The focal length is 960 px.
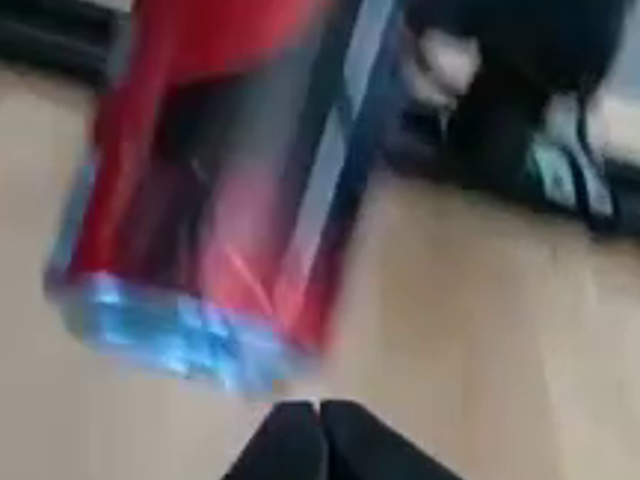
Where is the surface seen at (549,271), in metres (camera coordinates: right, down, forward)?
(0.140, 0.020, 0.616)

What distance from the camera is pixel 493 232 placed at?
62.6 centimetres

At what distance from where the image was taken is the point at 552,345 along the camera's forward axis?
563 millimetres

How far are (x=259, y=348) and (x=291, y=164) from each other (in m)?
0.04

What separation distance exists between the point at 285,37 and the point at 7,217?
330 mm

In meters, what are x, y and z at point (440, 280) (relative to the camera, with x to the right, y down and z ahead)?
(0.068, 0.024, 0.572)

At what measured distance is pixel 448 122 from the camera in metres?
0.65

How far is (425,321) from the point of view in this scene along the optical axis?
0.54m

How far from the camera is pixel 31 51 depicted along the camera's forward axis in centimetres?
58.3

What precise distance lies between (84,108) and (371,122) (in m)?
0.40

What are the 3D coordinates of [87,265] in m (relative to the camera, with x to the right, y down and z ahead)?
(-0.047, 0.005, 0.192)

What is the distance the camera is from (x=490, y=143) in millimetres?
636

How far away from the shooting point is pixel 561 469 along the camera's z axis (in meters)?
0.49

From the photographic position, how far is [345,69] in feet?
0.66

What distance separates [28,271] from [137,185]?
295mm

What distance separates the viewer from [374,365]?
1.647ft
